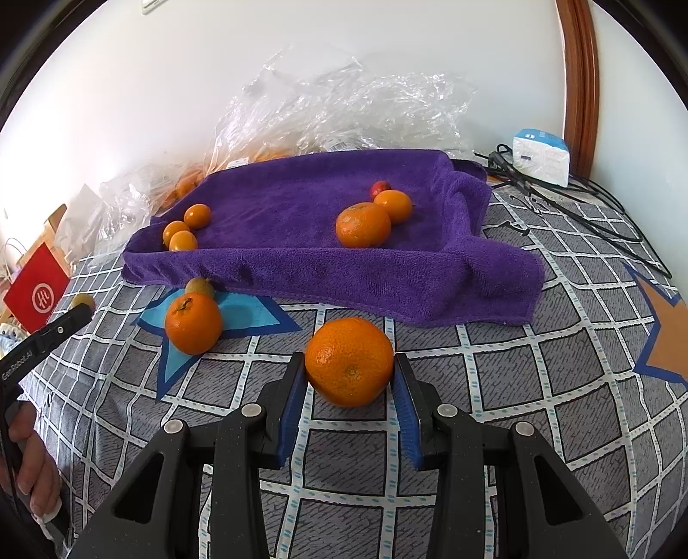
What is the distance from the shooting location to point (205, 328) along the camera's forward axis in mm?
148

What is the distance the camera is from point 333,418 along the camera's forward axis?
11.9cm

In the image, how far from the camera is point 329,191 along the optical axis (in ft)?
0.933

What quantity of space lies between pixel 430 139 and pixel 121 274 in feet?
1.497

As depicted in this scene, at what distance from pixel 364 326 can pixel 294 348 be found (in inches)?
2.39

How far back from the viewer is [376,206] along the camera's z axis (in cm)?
18.9

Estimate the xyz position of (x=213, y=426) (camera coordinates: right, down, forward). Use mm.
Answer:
(-45, 44, 71)

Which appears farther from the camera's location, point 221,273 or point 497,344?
point 221,273

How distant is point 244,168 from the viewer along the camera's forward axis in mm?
327

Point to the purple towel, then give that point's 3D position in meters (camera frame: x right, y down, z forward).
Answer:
(309, 257), at (-0.023, -0.021, 0.154)

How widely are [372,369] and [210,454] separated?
0.068m

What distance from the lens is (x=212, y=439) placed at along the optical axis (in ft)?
0.215

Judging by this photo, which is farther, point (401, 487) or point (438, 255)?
point (438, 255)

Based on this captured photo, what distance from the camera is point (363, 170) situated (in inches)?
11.57

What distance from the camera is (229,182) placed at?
330 mm

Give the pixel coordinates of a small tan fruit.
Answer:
(200, 287)

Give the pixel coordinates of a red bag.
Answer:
[38,293]

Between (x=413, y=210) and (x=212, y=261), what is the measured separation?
0.177 meters

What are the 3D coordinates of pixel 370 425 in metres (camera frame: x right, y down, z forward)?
(0.010, 0.063, 0.115)

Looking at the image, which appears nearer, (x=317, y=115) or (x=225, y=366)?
(x=225, y=366)
